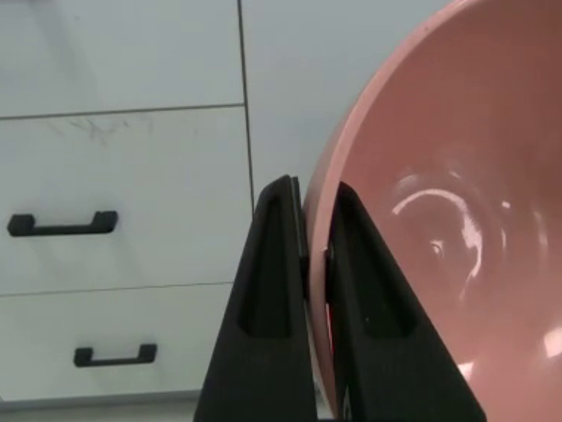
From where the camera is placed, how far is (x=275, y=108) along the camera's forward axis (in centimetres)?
42.3

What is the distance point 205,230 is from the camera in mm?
502

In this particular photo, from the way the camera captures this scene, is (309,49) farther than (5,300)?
No

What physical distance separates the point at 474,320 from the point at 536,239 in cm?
3.9

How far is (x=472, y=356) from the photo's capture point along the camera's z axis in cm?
17.5

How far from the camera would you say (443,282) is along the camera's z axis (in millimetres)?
179

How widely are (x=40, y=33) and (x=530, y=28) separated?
0.356 m

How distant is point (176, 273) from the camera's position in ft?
1.765

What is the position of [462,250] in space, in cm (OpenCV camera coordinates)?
(6.7, 1.5, 18.0)

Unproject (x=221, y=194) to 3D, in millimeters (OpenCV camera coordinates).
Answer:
(-58, -16, 476)

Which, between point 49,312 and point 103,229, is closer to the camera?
point 103,229

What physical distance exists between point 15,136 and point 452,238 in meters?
0.394

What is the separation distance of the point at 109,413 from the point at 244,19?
2.165ft

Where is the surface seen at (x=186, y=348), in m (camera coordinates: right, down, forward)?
(-0.123, 0.179, 0.623)

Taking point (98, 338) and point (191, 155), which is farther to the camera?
point (98, 338)

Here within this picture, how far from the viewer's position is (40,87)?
0.401 meters

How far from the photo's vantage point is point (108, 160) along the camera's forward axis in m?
0.445

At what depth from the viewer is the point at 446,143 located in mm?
167

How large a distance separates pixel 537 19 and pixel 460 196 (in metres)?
0.063

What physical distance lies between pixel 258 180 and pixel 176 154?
0.081 m

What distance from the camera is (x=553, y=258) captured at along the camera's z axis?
0.596 ft

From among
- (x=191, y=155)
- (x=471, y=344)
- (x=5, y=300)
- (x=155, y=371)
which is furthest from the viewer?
(x=155, y=371)

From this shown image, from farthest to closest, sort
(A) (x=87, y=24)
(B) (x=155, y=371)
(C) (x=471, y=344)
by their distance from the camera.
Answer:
(B) (x=155, y=371), (A) (x=87, y=24), (C) (x=471, y=344)
